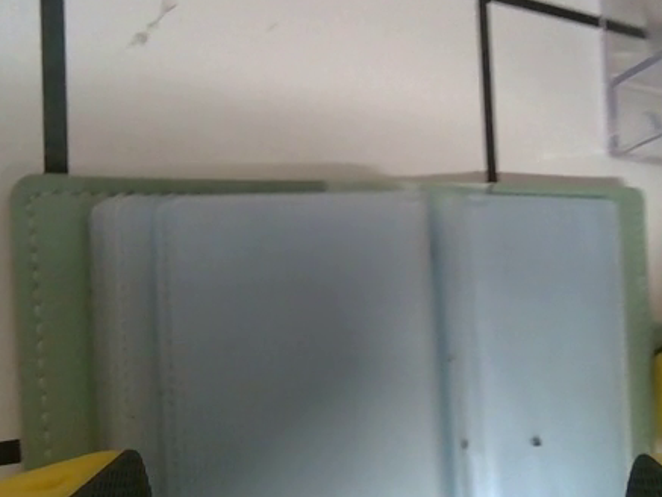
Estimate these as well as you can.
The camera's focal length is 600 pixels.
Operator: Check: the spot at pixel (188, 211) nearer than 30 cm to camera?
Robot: yes
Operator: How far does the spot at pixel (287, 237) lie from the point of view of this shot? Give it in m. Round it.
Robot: I'd estimate 0.12 m.
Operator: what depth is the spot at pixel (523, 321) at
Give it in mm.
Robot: Its depth is about 142 mm.
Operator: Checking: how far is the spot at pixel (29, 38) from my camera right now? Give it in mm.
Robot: Somewhere near 109 mm.
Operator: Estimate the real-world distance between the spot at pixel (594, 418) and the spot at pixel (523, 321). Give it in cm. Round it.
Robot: Looks like 4 cm.
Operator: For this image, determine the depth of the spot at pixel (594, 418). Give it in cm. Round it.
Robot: Around 15 cm.
